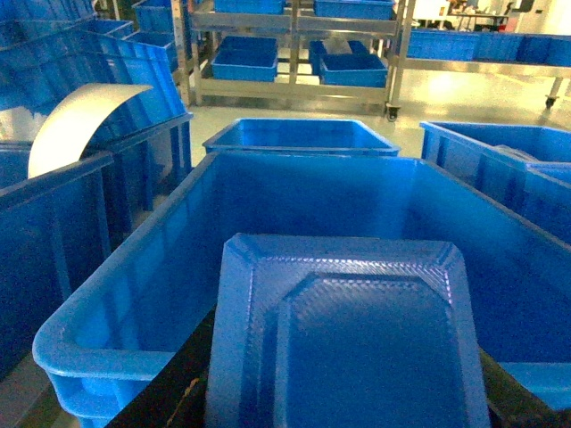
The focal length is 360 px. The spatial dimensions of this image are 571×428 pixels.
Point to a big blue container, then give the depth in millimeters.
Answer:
(116,294), 203 millimeters

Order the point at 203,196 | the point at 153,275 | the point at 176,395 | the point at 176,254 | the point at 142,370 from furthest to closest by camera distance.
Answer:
the point at 203,196
the point at 176,254
the point at 153,275
the point at 142,370
the point at 176,395

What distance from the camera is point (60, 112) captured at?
0.48 m

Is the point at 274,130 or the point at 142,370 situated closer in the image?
the point at 142,370

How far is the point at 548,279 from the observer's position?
27.6cm

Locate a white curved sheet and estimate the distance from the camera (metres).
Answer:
(77, 119), 0.467 metres

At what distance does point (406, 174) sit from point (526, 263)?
0.26 metres

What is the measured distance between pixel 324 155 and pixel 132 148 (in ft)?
1.09

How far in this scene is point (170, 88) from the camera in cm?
83.7

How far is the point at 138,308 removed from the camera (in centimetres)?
23.1

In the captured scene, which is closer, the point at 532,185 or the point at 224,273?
the point at 224,273

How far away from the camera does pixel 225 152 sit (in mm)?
526

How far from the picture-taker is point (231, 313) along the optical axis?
6.3 centimetres

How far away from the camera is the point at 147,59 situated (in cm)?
74.4

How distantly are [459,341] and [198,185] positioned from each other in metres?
0.36

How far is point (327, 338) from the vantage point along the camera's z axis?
0.202ft

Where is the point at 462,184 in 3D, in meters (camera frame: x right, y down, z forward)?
(0.197, -0.045, 0.418)

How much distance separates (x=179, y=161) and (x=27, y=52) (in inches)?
15.26

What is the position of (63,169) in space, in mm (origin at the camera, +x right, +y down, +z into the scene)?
(-261, -59, 402)
